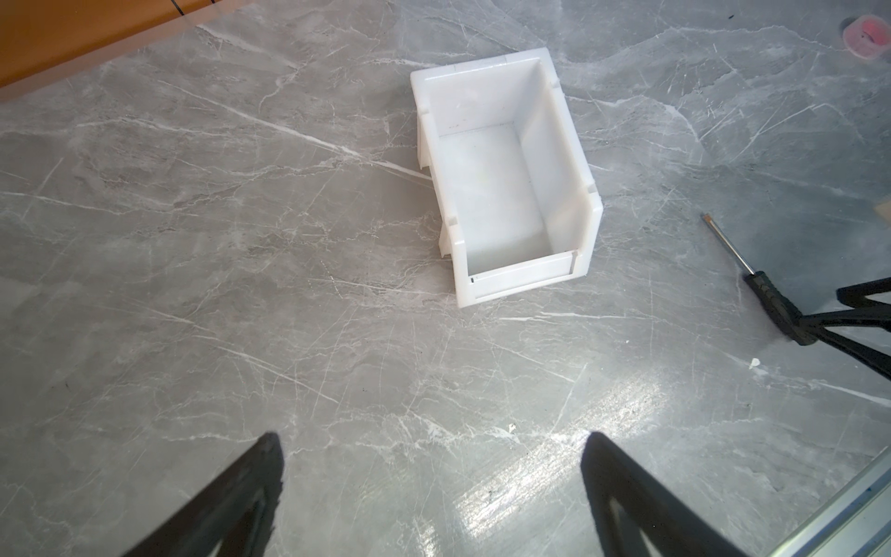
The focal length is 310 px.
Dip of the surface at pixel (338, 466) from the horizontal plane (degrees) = 0
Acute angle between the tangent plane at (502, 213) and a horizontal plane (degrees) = 0
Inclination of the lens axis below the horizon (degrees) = 78
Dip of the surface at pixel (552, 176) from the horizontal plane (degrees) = 89
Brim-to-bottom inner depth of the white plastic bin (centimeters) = 7.7
